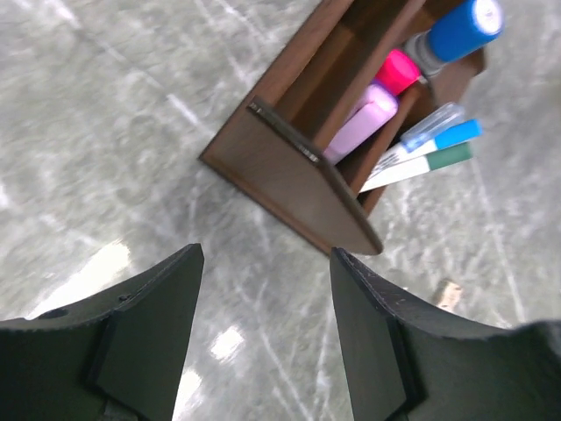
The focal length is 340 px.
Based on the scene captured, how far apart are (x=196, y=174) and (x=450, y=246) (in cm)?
27.6

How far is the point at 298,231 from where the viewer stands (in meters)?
0.299

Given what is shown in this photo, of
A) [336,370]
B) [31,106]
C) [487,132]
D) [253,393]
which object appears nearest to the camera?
[31,106]

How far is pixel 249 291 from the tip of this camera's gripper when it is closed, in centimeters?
15.4

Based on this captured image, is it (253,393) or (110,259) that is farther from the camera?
(253,393)

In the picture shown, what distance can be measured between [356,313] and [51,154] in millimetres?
251

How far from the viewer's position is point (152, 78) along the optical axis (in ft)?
0.900

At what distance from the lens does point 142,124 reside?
0.270 m

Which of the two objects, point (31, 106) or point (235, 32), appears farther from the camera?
point (235, 32)

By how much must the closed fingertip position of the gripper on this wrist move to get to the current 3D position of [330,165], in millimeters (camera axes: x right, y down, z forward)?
(31, -41, 22)

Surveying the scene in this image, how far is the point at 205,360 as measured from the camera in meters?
0.279

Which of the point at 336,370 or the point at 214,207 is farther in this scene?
the point at 336,370

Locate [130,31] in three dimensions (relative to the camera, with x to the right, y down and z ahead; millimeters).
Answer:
(-119, -144, 270)

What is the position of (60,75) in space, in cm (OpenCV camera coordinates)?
(-16.3, -10.2, 25.3)

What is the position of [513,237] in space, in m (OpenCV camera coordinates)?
(0.276, 0.029, 0.401)

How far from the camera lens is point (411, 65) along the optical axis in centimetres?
21.0

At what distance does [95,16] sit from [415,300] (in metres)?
0.304

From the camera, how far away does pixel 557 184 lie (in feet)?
1.414

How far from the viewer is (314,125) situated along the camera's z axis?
19.3 cm

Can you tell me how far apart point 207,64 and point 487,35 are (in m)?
0.205

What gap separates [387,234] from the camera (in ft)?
1.122

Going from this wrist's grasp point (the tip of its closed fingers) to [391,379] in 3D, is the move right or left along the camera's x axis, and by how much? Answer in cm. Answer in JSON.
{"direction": "right", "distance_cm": 2.8}

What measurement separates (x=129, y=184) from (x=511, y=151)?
16.58 inches

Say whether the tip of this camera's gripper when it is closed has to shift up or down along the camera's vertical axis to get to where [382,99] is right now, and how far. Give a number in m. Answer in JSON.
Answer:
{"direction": "up", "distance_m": 0.082}

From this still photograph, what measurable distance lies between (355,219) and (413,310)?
0.124 metres

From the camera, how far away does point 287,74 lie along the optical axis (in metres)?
0.169

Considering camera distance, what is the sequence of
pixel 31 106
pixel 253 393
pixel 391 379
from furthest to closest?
pixel 253 393 > pixel 31 106 > pixel 391 379
